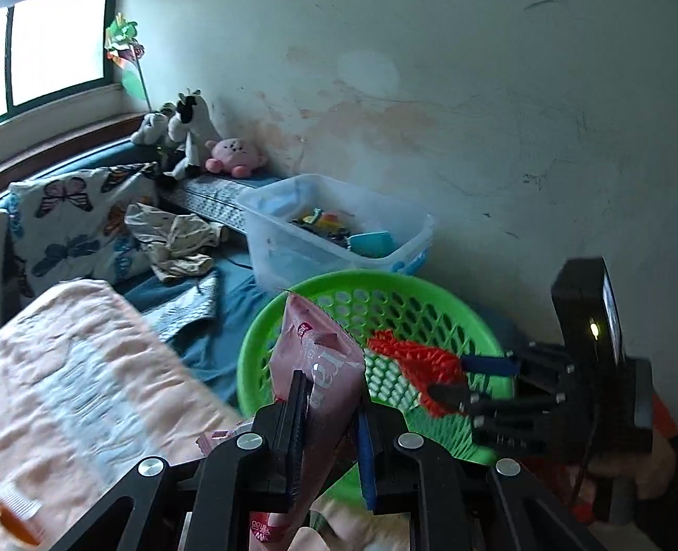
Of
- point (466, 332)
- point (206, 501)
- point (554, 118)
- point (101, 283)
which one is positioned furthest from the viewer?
point (554, 118)

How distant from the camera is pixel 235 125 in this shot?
43.20 inches

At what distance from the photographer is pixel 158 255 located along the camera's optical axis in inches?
34.78

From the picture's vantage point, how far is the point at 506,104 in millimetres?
641

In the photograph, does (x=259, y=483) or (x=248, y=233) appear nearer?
(x=259, y=483)

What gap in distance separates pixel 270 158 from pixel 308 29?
491mm

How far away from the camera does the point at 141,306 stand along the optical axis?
30.55 inches

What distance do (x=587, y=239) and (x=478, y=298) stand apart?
390 mm

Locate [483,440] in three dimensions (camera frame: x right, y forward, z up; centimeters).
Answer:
(9.0, 16.5, -9.9)

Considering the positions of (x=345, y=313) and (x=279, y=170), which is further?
(x=279, y=170)

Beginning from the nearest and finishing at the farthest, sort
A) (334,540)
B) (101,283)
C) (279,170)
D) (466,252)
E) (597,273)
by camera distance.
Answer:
(597,273)
(334,540)
(101,283)
(466,252)
(279,170)

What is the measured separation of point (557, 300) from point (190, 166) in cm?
116.3

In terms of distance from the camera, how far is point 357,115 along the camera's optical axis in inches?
33.95

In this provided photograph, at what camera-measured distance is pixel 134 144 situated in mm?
1023

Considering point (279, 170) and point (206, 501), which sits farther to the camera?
point (279, 170)

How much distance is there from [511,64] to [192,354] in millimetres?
1031

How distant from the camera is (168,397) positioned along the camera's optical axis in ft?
0.865

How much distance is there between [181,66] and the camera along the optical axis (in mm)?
1065

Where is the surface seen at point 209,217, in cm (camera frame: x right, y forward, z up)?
(-43.9, 103.0, 20.4)

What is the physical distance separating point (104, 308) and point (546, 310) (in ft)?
3.439

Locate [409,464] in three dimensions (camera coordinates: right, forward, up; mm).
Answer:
(18, 70, -47)

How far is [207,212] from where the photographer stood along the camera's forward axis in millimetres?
1030

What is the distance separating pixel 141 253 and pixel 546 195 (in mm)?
1175
